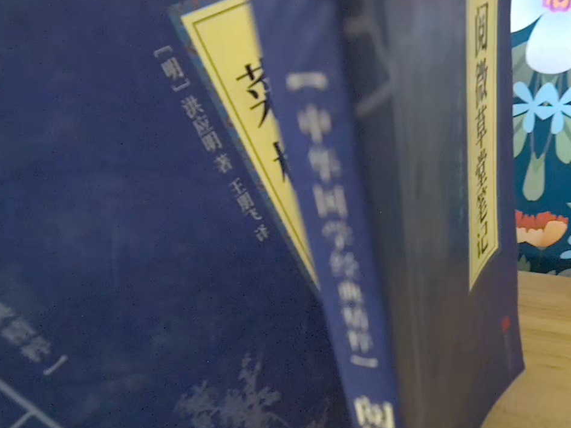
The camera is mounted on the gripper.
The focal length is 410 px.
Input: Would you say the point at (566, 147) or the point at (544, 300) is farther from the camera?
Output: The point at (566, 147)
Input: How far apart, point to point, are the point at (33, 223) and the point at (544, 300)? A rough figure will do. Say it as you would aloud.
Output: Twenty-three centimetres
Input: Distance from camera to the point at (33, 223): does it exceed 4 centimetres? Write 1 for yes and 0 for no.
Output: 1
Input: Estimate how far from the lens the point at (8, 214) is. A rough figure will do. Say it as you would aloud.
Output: Ten centimetres
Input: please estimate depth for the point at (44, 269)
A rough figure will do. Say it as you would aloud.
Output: Eleven centimetres
